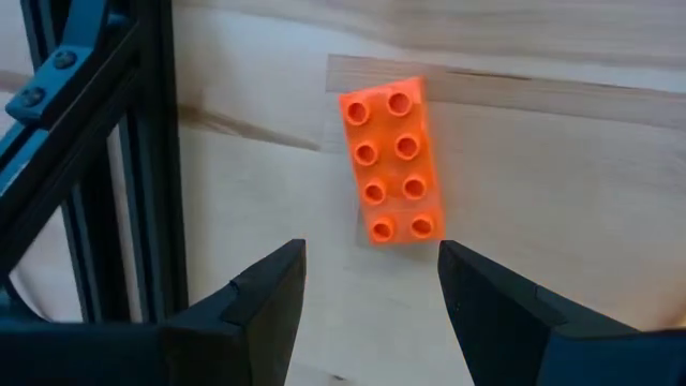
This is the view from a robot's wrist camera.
[request] Not the length, the width: how wide is the orange block? Answer in centimeters. Number only.
[reply] 3.1
[request] depth of the orange block
Answer in centimeters. Number only.
[reply] 13.5
[request] Longest visible extent of the orange block? Answer in centimeters. Number only.
[reply] 6.3
